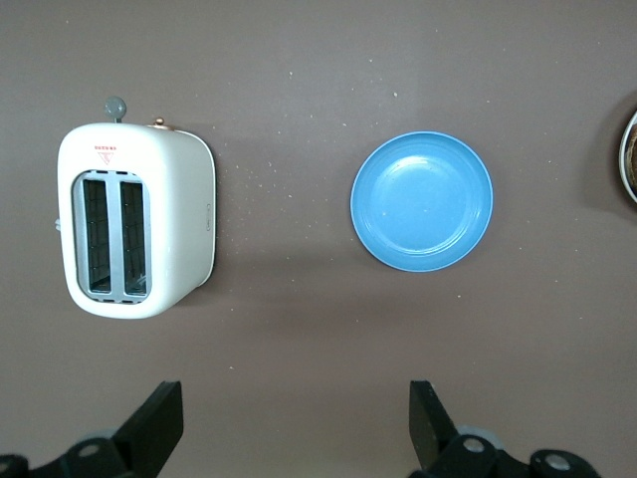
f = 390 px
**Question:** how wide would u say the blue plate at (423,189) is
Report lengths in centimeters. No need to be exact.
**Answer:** Approx. 20 centimeters

